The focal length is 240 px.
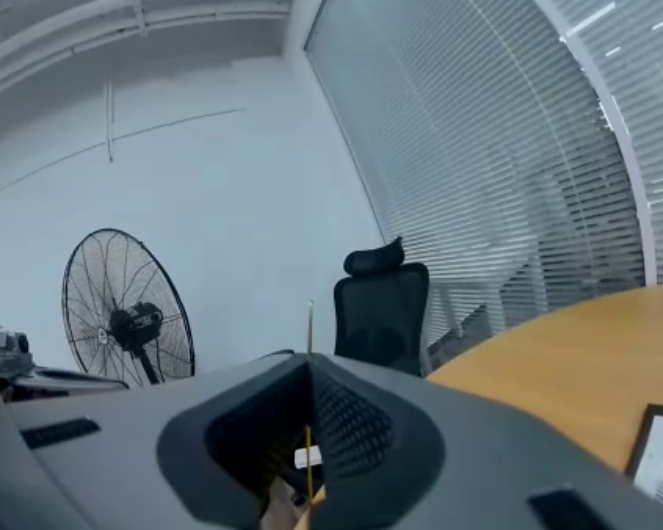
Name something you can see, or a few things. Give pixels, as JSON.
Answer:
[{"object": "spoon", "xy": [309, 331]}]

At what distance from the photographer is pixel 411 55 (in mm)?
669

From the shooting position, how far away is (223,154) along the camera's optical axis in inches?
46.77

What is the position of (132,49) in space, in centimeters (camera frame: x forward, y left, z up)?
(96.3, 145.2, 157.7)

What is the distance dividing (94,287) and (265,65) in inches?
68.17

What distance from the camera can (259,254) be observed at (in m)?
1.22

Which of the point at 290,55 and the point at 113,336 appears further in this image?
the point at 290,55

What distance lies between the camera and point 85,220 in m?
0.90

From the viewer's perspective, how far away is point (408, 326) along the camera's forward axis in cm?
90.3

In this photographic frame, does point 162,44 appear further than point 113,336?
Yes

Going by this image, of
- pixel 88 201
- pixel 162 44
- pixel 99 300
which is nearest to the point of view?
pixel 99 300

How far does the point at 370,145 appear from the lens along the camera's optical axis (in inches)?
41.99

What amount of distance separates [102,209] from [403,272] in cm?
159.0

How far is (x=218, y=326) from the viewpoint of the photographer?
1.14 m

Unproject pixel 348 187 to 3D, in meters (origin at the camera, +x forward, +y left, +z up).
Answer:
(1.311, -0.104, 0.442)

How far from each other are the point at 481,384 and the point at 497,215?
53.7 cm

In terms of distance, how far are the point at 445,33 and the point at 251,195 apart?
3.744ft

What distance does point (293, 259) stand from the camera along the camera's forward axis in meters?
1.27
